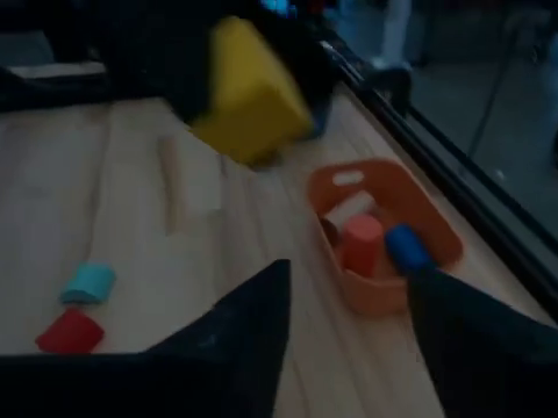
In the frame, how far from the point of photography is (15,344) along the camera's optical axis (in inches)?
12.45

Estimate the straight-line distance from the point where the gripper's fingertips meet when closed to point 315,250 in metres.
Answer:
0.27

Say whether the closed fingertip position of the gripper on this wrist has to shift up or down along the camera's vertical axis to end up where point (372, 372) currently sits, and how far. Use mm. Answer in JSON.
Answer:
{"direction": "down", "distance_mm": 105}

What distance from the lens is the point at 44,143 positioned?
545mm

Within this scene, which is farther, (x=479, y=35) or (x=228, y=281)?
(x=479, y=35)

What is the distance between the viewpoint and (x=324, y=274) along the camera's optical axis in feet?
1.16

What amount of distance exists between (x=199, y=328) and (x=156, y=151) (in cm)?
48.6

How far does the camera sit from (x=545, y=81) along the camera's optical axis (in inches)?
106.91

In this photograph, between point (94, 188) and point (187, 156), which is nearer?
point (94, 188)

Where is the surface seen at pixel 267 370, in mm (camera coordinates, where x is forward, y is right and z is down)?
(80, -2, 34)

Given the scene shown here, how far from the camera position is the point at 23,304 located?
1.131 ft

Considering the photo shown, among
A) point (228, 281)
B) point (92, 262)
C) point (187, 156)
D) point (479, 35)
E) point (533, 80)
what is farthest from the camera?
point (479, 35)

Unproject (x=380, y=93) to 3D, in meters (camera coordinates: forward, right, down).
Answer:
(0.615, 0.169, -0.192)

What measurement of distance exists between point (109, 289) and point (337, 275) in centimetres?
20.2

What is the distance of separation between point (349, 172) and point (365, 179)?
0.80 inches

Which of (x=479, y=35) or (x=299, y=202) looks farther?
(x=479, y=35)

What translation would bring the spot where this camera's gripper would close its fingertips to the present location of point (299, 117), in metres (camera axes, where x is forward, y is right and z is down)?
(0.008, -0.015, -0.047)

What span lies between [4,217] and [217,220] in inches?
8.92

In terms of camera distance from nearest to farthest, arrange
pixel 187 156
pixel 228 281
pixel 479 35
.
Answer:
pixel 228 281
pixel 187 156
pixel 479 35

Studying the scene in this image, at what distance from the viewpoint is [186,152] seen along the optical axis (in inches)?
20.35

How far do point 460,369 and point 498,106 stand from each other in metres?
2.84

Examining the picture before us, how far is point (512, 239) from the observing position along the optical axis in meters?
0.35

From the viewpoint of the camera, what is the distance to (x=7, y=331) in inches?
12.82

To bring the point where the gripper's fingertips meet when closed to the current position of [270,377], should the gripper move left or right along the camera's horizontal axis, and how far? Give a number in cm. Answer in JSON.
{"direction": "left", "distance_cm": 2.3}

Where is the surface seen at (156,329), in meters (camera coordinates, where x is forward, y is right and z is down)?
(0.320, -0.099, 0.098)

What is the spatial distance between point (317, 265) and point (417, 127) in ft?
6.83

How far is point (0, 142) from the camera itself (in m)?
0.55
